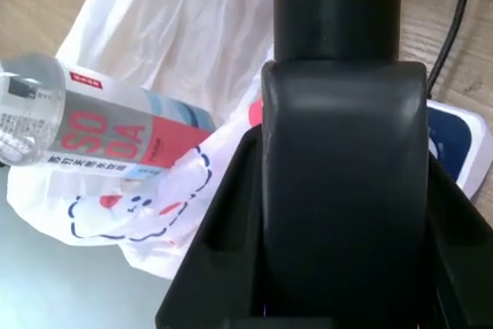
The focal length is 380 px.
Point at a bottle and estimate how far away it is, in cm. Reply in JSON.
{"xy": [40, 111], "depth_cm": 17.1}
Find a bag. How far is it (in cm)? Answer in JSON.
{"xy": [171, 31], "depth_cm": 34.8}
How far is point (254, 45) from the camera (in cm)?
30.3
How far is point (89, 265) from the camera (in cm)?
148.4
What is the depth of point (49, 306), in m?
1.557
